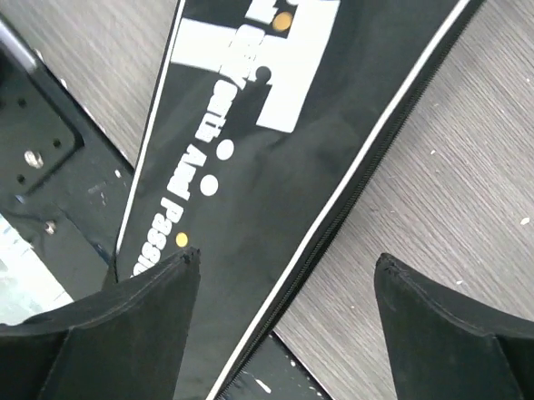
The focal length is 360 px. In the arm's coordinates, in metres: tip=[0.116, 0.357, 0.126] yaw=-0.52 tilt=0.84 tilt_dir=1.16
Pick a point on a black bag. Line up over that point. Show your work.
Black bag: at (285, 97)
Where the gripper would land: (298, 244)
Error right in the picture ≈ -0.009 m
Error up in the picture ≈ 0.087 m
Picture right, in the arm's axes = (cos(yaw), sin(yaw)) = (cos(-0.52), sin(-0.52)) = (0.868, -0.497)
Picture up, in the arm's axes = (-sin(yaw), cos(yaw)) = (0.497, 0.868)
Move = error right × picture right + error up × picture up = -0.009 × (0.868, -0.497) + 0.087 × (0.497, 0.868) = (0.035, 0.080) m
New position = tip + move = (0.116, 0.357) + (0.035, 0.080) = (0.151, 0.437) m
Distance to move = √(0.035² + 0.080²) = 0.087 m
Lined up already (within 0.02 m)? 0.087 ≥ 0.02, so no
